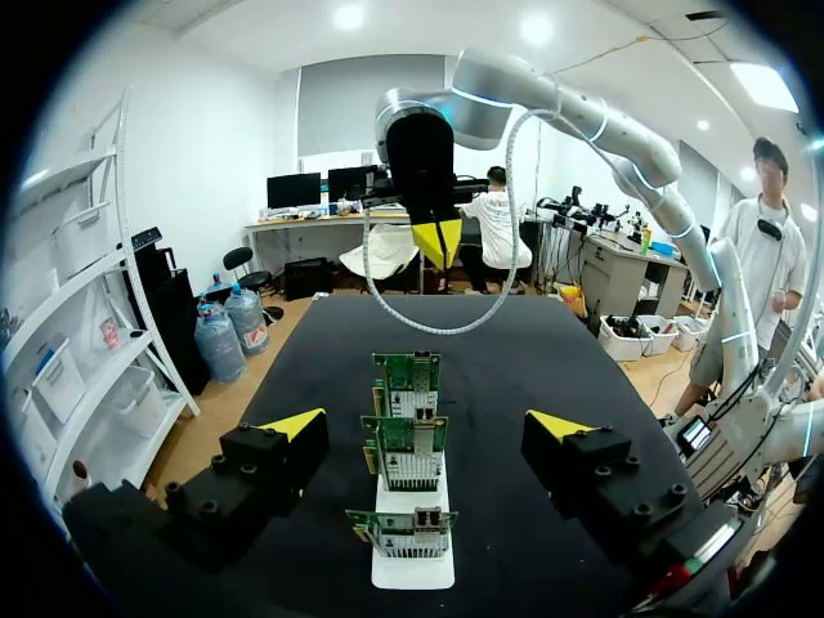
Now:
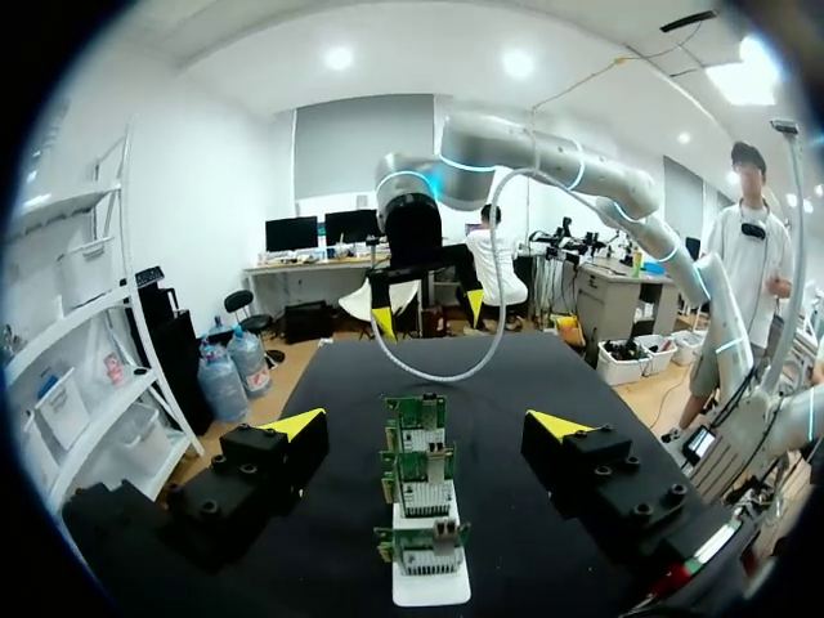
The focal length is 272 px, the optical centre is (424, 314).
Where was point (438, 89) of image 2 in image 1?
[450, 50]
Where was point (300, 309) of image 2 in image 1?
[300, 266]
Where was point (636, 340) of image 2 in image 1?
[638, 318]
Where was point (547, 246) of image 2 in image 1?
[555, 213]
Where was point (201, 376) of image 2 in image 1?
[198, 335]
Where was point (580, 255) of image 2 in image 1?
[587, 226]
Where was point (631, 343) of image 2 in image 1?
[633, 320]
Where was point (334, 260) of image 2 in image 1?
[336, 216]
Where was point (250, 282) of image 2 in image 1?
[250, 239]
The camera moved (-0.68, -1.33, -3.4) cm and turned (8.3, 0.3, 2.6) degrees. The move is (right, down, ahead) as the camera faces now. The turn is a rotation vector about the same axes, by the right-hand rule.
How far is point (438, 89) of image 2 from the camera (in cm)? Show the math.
Same point in image 1: (450, 50)
Lens distortion: too large to triangulate
Depth by eye ≈ 215.8 cm
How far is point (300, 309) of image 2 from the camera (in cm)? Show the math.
Same point in image 1: (300, 266)
Lens distortion: too large to triangulate
Depth by eye ≈ 249.5 cm
